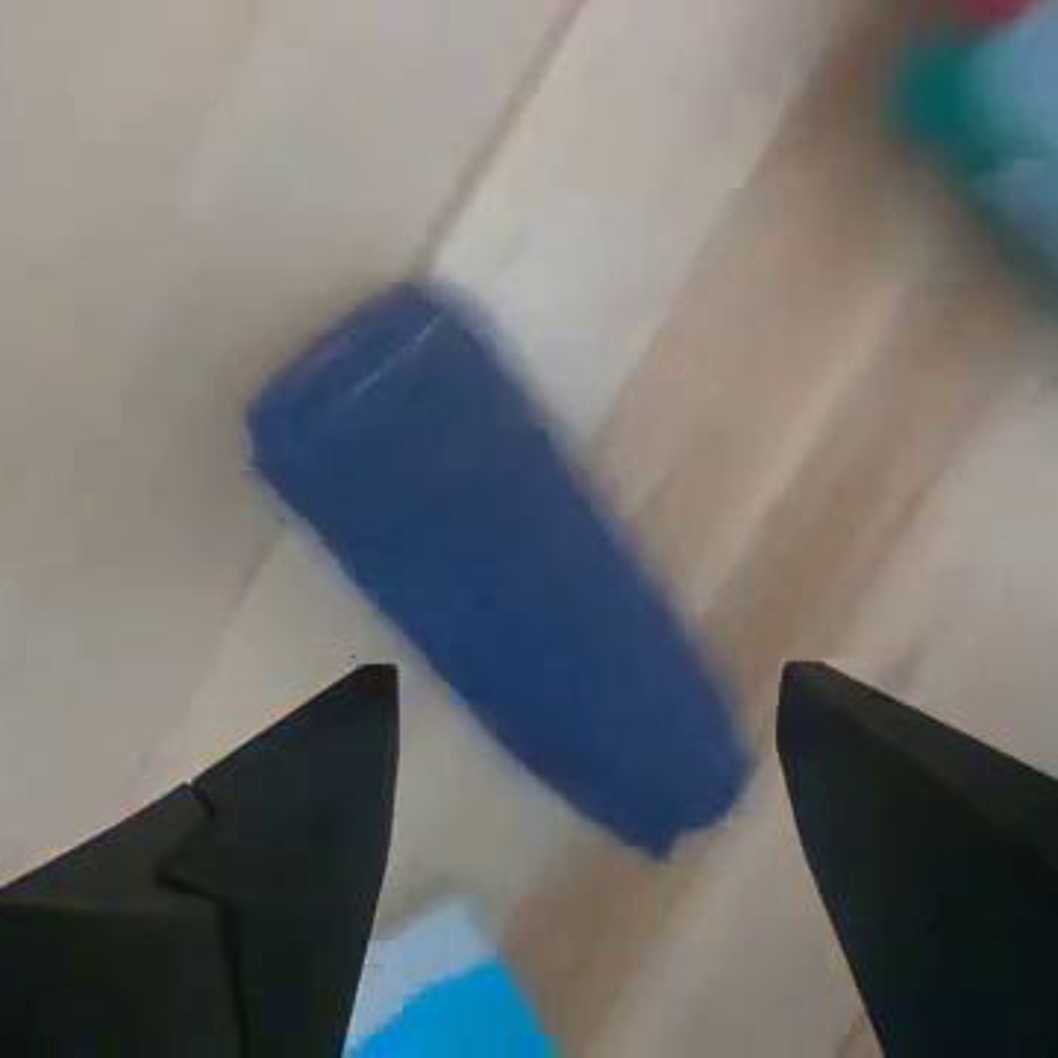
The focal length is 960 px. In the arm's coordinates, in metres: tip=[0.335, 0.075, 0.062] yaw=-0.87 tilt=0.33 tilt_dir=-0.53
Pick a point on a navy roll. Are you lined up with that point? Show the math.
Navy roll: at (498, 601)
Going straight down, the gripper lands at: (480, 584)
Gap right in the picture ≈ 0.002 m
Gap up in the picture ≈ -0.003 m
Picture right, in the arm's axes = (cos(yaw), sin(yaw)) = (cos(-0.87), sin(-0.87)) = (0.645, -0.764)
Picture up, in the arm's axes = (-sin(yaw), cos(yaw)) = (0.764, 0.645)
Move = gap right * picture right + gap up * picture up = 0.002 * (0.645, -0.764) + (-0.003) * (0.764, 0.645) = (-0.001, -0.003) m
New position = tip + move = (0.335, 0.075) + (-0.001, -0.003) = (0.334, 0.072) m
Distance to move = sqrt((-0.001)^2 + (-0.003)^2) = 0.003 m
Lined up (within 0.02 m)? 0.003 < 0.02, so yes
